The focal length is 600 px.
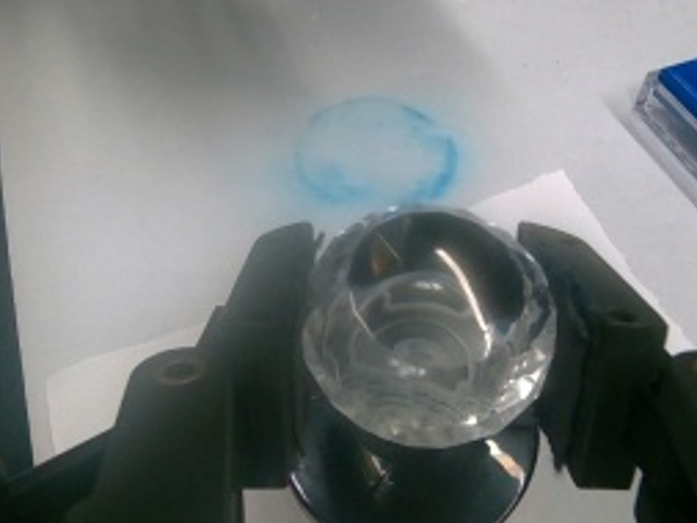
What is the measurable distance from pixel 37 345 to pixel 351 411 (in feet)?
0.336

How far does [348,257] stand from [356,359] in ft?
0.051

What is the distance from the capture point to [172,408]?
67 millimetres

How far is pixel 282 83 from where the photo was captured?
7.77 inches

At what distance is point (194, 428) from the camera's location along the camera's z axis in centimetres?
6.4

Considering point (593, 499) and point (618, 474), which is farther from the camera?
point (593, 499)

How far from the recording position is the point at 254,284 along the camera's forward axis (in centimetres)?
8.6

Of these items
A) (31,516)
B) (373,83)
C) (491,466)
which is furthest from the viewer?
(373,83)

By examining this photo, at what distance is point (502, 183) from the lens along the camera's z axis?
0.564ft

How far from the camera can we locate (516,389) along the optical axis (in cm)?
8.0

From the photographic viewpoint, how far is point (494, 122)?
0.185 meters

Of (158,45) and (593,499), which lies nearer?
(593,499)

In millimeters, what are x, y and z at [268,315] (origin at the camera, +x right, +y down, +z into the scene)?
(-10, 7, 79)

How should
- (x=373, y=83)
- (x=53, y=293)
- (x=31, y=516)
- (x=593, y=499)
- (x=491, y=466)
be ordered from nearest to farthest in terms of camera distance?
(x=31, y=516) < (x=491, y=466) < (x=593, y=499) < (x=53, y=293) < (x=373, y=83)

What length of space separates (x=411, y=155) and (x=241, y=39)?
80 millimetres

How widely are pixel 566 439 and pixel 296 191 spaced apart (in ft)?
0.358

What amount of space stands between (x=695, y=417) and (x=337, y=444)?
0.051m

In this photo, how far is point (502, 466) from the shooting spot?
9.3cm

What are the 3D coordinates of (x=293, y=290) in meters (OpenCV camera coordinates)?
(-0.008, 0.004, 0.085)

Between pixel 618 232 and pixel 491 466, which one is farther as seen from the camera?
pixel 618 232

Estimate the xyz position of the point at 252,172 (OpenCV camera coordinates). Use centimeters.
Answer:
(-2.8, -2.6, 17.7)

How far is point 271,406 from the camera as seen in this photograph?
7.8cm
